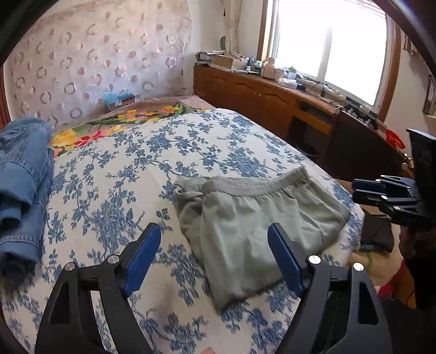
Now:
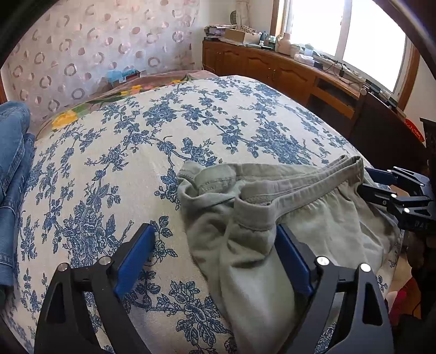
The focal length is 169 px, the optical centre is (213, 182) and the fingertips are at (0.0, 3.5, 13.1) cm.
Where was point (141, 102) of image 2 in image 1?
[144, 133]
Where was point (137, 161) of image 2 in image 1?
[146, 176]
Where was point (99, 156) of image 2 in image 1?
[116, 172]
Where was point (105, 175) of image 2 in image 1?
[123, 184]
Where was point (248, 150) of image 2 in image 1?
[220, 169]
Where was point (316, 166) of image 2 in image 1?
[270, 178]
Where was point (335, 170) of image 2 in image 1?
[281, 178]
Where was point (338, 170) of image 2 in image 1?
[283, 178]
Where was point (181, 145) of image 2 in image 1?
[175, 166]
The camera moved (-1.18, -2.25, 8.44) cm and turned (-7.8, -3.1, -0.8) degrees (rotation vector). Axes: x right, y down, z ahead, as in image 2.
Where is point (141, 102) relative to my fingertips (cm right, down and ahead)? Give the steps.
Same point in image 1: (144, 133)
Lens distortion: too large to triangulate
Estimated depth ≈ 23.6 cm
Right of the camera ≈ -11.9 cm
Down from the camera ≈ -13.2 cm
Offset = (right, down, depth) - fingertips = (-11.9, -13.2, 23.6) - (0.0, 3.5, 13.1) = (-11.9, -16.7, 10.5) cm
Between the fingers? no
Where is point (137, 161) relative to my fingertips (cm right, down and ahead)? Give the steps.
Same point in image 1: (146, 176)
Lens distortion: small
With the camera's turn undone = (146, 176) rotated by (7.8, 3.1, 0.8) degrees = (156, 152)
Disparity in x = 156 - 137 = 19 px
Pixels from centre = 156 - 213 = -57 px
Depth = (focal length * move right - pixels from centre * move ahead) / disparity = (169 * (-1.18) - (-57) * 8.44) / 19 = (-199.42 - (-481.08)) / 19 = 281.66 / 19 = 14.8 cm
Right of the camera ≈ -7.3 cm
Down from the camera ≈ -2.0 cm
Offset = (right, down, depth) - fingertips = (-7.3, -2.0, 14.8) - (0.0, 3.5, 13.1) = (-7.3, -5.5, 1.7) cm
Between the fingers? no
